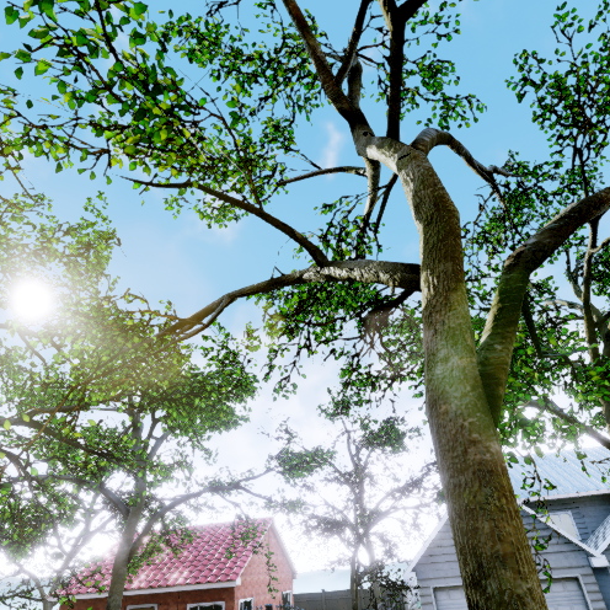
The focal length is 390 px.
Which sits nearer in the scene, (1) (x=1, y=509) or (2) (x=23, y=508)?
(1) (x=1, y=509)

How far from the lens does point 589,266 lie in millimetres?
11186

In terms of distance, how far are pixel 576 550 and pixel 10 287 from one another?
1921cm

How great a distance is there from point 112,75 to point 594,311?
48.6 ft

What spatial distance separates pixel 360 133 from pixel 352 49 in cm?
141

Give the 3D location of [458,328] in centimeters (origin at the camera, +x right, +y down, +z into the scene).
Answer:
(121, 20, 307)

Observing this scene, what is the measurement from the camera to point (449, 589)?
1359 cm

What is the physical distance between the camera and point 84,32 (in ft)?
11.2

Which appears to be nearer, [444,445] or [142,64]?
[444,445]

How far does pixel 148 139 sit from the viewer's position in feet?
15.4

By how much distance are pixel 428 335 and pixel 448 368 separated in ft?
1.24

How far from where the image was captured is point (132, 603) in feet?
63.6

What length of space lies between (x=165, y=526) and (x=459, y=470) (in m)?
17.2

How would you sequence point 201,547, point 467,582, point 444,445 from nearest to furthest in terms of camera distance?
point 467,582 < point 444,445 < point 201,547

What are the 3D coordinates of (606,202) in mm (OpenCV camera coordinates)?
(3010, -1005, 3913)

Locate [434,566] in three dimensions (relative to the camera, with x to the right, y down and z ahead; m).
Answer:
(4.92, 9.91, 14.02)

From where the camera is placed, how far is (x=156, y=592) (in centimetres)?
1883

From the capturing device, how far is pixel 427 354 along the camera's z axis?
3.14m

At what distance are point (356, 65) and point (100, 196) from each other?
12193 millimetres

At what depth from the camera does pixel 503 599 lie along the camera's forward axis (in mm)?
2068

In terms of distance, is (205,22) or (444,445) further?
(205,22)

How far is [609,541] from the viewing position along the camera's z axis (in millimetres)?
16523

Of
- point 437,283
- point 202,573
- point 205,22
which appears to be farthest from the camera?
point 202,573
